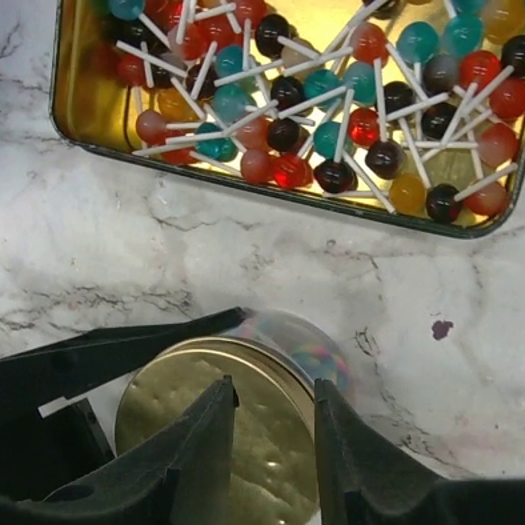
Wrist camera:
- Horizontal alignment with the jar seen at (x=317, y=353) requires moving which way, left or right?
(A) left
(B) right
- (B)
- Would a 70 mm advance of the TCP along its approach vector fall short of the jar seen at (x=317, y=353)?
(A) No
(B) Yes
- (A)
